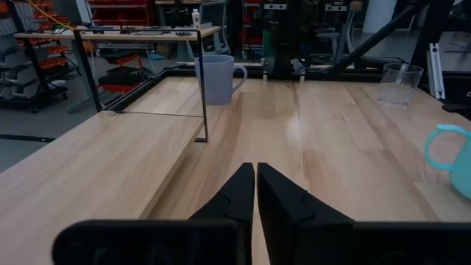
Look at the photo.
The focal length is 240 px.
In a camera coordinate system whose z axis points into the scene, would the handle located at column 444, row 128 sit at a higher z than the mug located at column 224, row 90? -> no
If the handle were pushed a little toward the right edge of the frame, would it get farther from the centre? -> yes
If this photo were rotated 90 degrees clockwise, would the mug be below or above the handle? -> above
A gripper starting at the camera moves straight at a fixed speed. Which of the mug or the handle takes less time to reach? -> the handle
